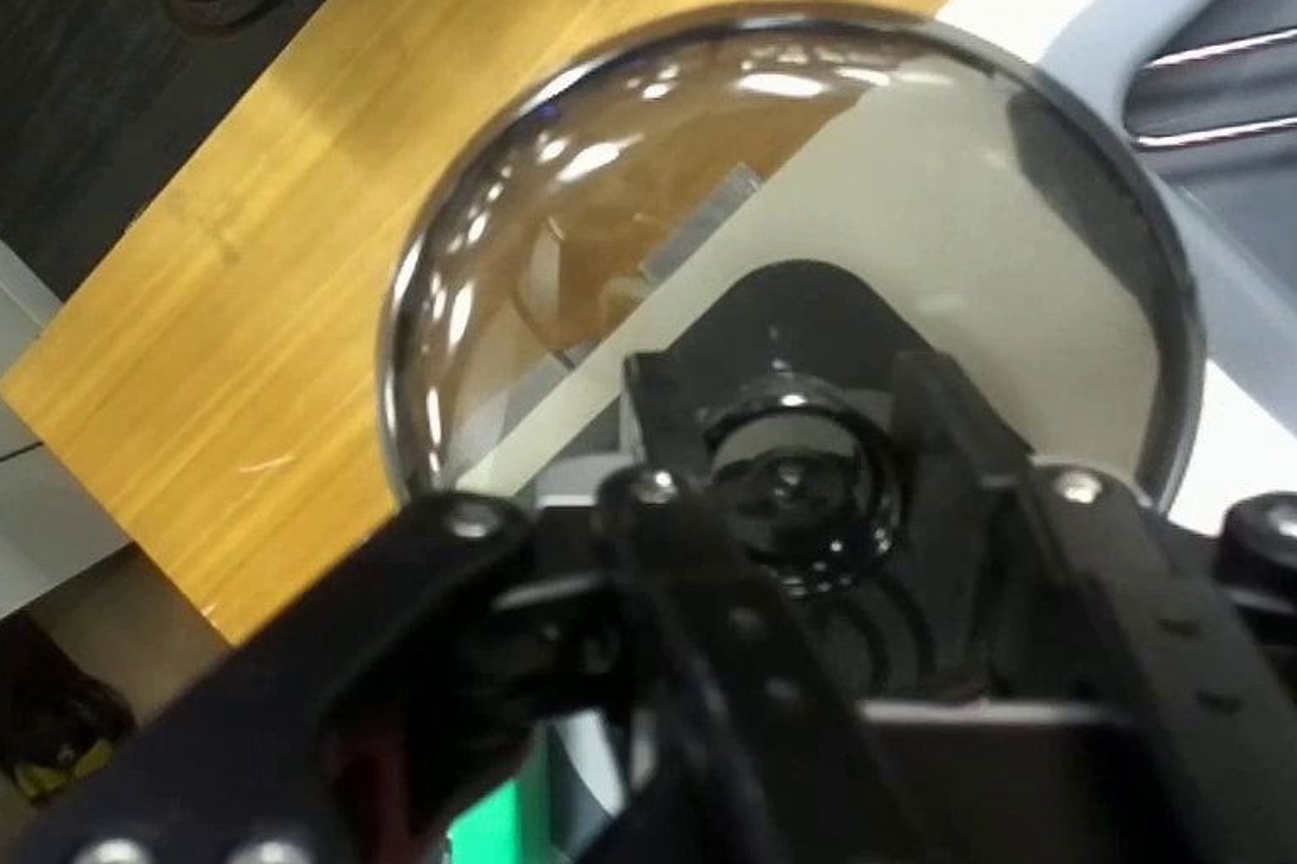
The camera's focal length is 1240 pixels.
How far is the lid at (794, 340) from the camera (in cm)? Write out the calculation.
Real span ≈ 8.1 cm
Edge pixels: (763, 545), (846, 4)
Span in the image = √((846 - 763)² + (545 - 4)²) = 547 px
Depth = focal length · real span / span in the image = 1240 · 8.1 / 547 = 18.4 cm
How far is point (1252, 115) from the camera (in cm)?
28.4
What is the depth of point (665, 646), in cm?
9.7
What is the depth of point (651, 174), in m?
0.19
